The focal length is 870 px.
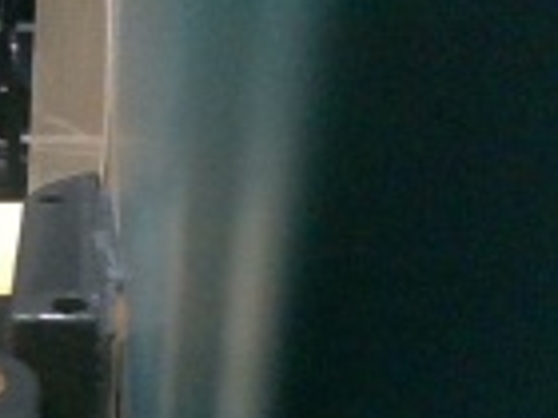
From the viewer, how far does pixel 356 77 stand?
42 mm

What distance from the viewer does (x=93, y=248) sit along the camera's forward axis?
0.103 meters

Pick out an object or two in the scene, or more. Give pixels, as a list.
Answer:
- teal cover (500,205)

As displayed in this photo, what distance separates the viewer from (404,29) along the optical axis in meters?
0.042

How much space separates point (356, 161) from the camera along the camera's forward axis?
0.043 m

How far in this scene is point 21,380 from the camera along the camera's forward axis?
3.08 inches

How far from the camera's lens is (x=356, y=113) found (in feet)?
0.140

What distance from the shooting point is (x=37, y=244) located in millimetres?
103

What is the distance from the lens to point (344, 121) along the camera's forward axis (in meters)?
0.043
